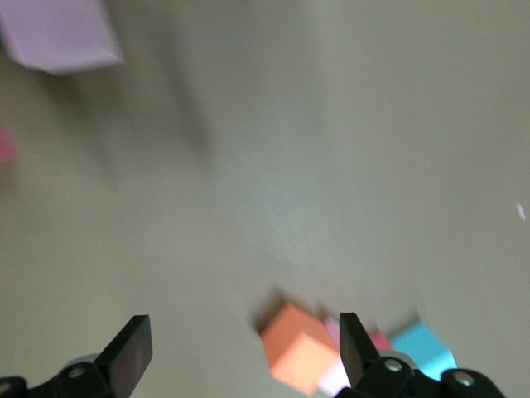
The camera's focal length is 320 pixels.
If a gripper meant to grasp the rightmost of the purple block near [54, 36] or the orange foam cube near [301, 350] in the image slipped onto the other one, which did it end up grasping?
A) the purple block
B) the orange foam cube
A)
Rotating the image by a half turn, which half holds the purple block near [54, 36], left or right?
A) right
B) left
A)
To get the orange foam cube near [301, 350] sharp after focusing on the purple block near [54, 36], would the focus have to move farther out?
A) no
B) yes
B)
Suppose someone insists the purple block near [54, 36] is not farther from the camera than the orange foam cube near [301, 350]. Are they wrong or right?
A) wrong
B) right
B)
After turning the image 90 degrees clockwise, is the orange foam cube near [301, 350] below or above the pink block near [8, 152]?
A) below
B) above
A)
